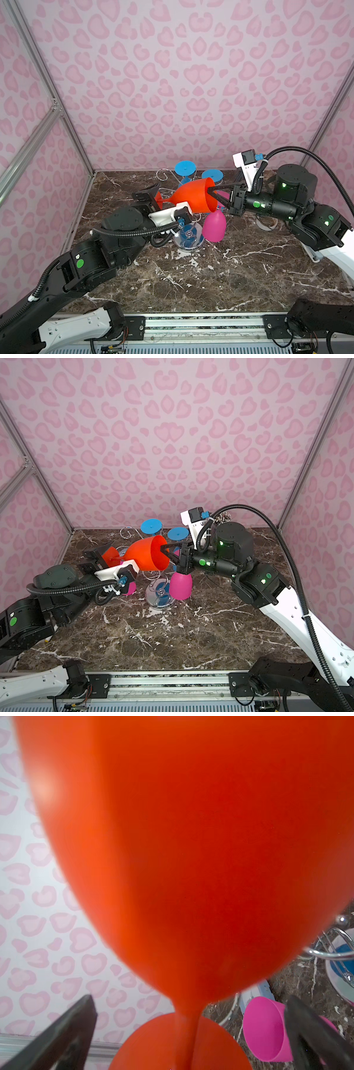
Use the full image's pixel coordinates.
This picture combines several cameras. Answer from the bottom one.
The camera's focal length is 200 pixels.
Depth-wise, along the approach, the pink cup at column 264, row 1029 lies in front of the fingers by 150 millimeters.
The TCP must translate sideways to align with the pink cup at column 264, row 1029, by 140 millimeters right.
